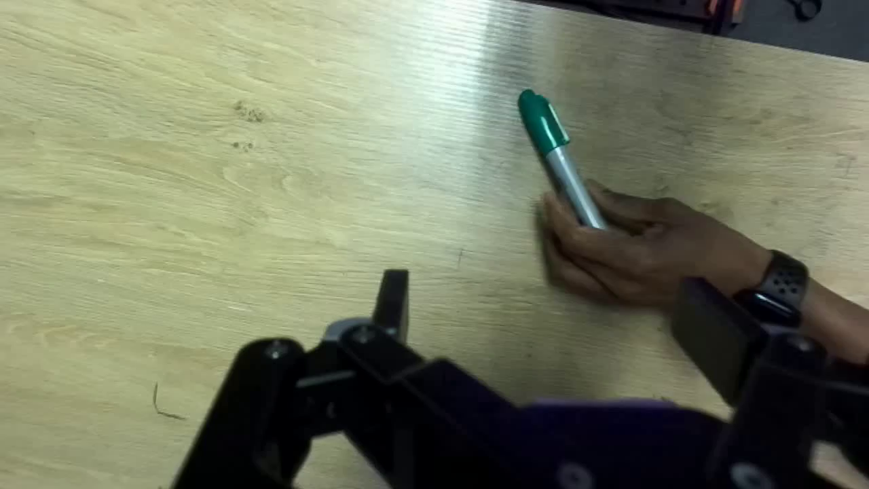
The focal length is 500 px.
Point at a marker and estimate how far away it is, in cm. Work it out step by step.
Location: (547, 133)
Edge pixels: (524, 90), (597, 228)
Size in the image = √((597 − 524)² + (228 − 90)²) = 156 px
Physical size ≈ 12.0 cm
Depth = focal length × physical size ÷ size in the image = 500 × 12.0 ÷ 156 = 38.5 cm
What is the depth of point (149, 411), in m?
0.446
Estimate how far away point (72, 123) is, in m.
0.411
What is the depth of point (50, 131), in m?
0.413
